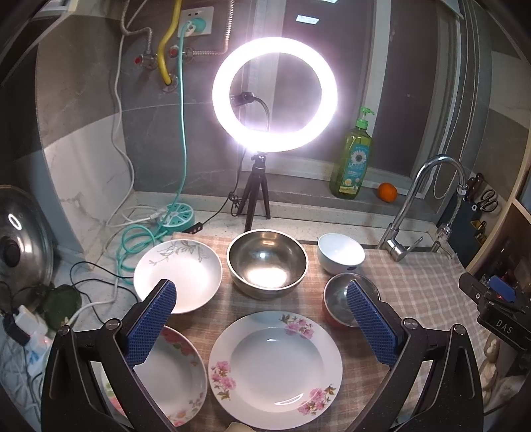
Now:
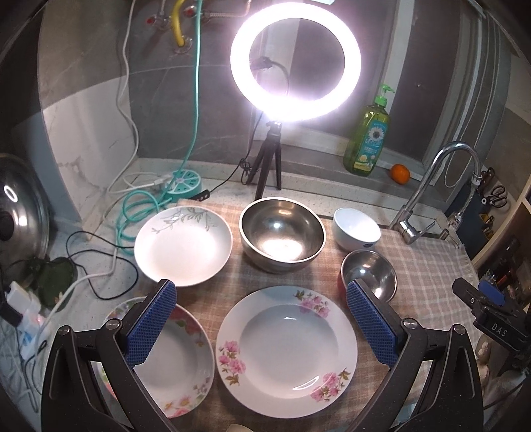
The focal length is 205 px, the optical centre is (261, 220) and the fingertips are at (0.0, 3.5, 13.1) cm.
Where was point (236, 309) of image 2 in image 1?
[226, 333]
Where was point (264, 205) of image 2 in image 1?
[250, 237]
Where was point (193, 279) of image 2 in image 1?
[188, 307]
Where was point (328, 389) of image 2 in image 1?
[314, 403]
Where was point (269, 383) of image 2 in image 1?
[259, 398]
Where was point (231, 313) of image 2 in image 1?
[222, 336]
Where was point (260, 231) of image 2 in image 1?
[247, 261]
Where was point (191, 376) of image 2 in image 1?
[187, 392]
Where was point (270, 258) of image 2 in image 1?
[255, 287]
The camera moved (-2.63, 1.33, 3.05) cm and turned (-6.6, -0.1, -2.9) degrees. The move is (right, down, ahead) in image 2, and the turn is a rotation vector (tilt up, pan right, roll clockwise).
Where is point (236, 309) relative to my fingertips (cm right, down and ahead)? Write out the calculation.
Same point in image 1: (226, 333)
Lens distortion: too large to triangulate
Depth by eye ≈ 26.9 cm
Right of the camera ≈ -3.5 cm
Down from the camera ≈ 12.6 cm
From the fingertips = (right, down, depth) - fingertips = (-3.5, 12.6, 26.9) - (0.0, 3.5, 13.1) = (-3.5, 9.1, 13.8) cm
Is that point where the fingertips would close? no
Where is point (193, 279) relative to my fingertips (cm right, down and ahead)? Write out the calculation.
Same point in image 1: (188, 307)
Lens distortion: too large to triangulate
Depth by eye ≈ 30.1 cm
Right of the camera ≈ -10.7 cm
Down from the camera ≈ 9.3 cm
From the fingertips = (right, down, depth) - fingertips = (-10.7, 9.3, 30.1) - (0.0, 3.5, 13.1) = (-10.7, 5.8, 17.0) cm
Is that point where the fingertips would close? no
